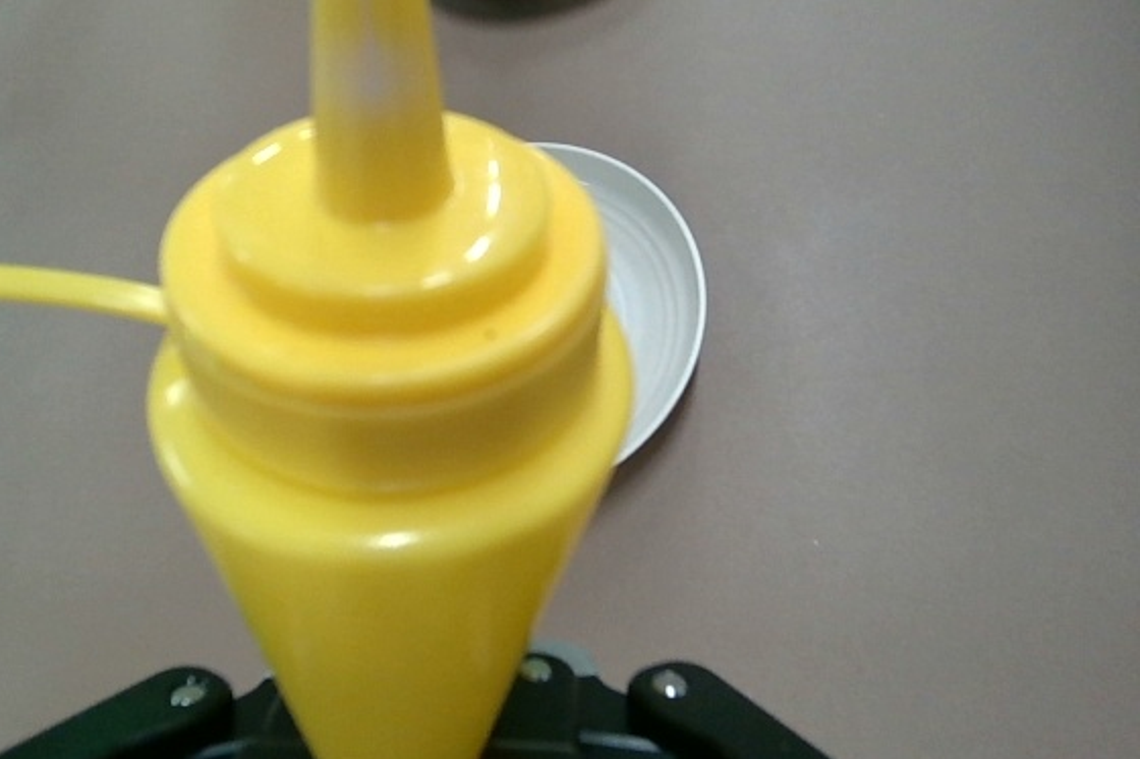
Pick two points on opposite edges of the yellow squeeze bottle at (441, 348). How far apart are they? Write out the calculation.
Physical size ≈ 5.3 cm
Opposite edges: (163, 245), (625, 417)
Apparent size = √((625 − 163)² + (417 − 245)²) = 493 px
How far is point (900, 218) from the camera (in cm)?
38.2
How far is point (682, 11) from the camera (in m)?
0.48
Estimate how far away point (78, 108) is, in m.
0.59
